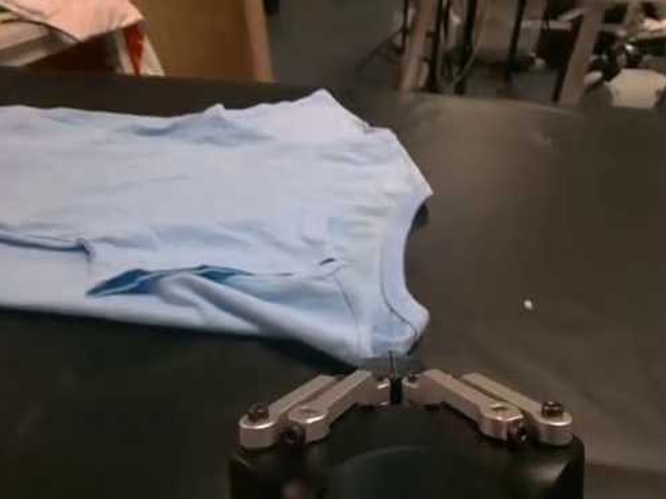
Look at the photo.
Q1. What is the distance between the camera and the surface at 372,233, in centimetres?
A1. 33.5 cm

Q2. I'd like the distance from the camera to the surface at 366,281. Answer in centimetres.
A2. 29.2 cm

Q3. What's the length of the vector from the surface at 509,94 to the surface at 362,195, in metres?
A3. 2.898 m

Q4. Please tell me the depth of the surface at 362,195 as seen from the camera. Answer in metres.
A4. 0.381 m

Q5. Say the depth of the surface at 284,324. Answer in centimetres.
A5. 27.0 cm

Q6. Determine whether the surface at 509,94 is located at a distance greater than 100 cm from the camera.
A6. yep

